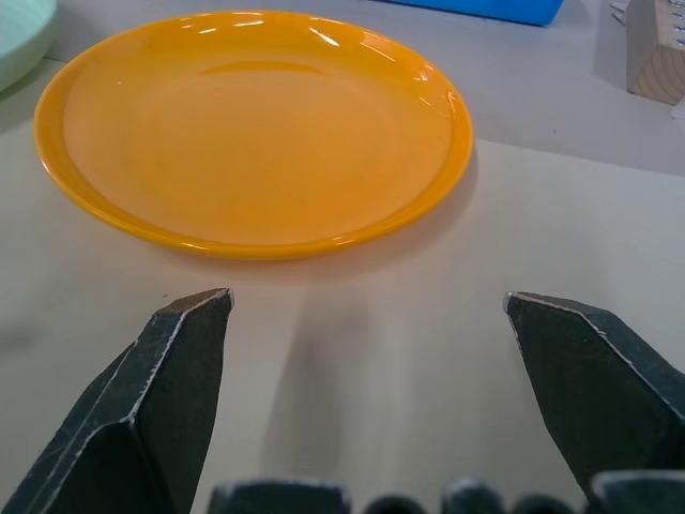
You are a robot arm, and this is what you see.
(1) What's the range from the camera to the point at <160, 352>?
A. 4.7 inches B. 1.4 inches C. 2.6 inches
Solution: C. 2.6 inches
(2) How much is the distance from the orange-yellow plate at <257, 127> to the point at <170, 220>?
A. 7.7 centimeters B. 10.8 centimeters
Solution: A. 7.7 centimeters
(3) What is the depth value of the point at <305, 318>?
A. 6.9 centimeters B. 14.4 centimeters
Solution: B. 14.4 centimeters
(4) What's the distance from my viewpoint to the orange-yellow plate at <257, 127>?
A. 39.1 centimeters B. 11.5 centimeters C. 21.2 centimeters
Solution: C. 21.2 centimeters
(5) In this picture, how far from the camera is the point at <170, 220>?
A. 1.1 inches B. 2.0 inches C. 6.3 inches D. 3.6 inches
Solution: C. 6.3 inches
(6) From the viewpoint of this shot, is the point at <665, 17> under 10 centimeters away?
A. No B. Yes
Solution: A. No
